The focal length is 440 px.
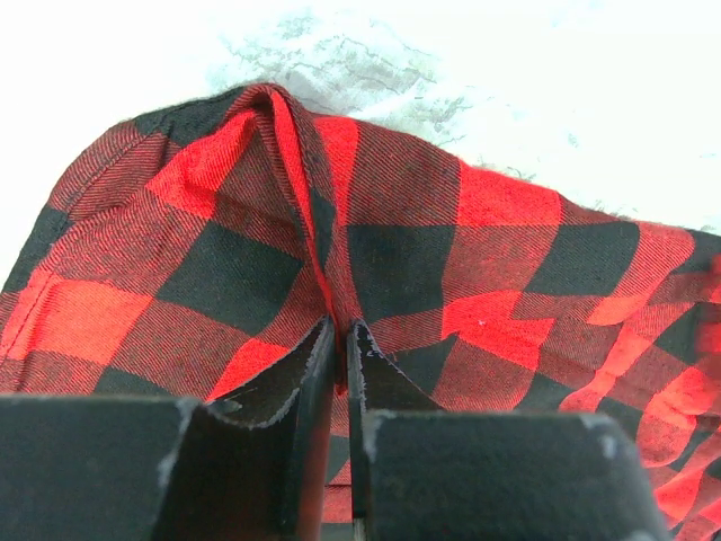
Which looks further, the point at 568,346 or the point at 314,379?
the point at 568,346

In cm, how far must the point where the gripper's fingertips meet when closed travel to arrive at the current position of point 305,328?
3.0

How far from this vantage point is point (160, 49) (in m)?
0.125

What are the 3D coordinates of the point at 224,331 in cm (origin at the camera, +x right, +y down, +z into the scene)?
(-5.2, 2.3, 17.1)

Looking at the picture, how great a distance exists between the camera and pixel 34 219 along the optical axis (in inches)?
5.49

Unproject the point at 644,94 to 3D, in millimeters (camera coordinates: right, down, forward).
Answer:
(109, -68, 166)

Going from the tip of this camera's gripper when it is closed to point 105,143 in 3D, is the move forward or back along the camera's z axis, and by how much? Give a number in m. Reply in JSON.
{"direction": "back", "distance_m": 0.019}

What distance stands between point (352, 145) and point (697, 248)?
0.542ft

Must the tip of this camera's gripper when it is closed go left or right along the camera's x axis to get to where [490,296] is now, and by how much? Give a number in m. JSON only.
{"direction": "right", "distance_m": 0.061}

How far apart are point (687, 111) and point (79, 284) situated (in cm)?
23.7

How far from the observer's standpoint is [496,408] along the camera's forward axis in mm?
213

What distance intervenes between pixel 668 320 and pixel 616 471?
0.243 m

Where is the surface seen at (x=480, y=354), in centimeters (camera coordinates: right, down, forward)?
(5.6, 3.7, 20.3)

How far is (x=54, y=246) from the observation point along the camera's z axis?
0.138 meters

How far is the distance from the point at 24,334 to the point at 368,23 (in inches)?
6.07

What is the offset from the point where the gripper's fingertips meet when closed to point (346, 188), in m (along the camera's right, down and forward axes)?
(0.002, -0.046, 0.001)

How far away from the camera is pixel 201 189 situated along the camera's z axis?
141 mm

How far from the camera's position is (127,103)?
0.425ft

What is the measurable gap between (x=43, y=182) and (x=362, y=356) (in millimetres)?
113

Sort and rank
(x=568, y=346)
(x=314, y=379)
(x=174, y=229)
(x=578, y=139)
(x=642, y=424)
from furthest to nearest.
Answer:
(x=642, y=424)
(x=568, y=346)
(x=578, y=139)
(x=174, y=229)
(x=314, y=379)

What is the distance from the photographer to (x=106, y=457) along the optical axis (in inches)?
1.23

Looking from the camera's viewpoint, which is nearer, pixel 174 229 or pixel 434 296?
pixel 174 229

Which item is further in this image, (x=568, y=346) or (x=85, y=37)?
(x=568, y=346)

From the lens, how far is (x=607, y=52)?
15.5cm

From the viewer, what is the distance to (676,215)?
7.87 inches

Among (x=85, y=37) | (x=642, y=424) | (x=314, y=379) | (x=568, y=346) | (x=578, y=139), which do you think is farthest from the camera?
(x=642, y=424)
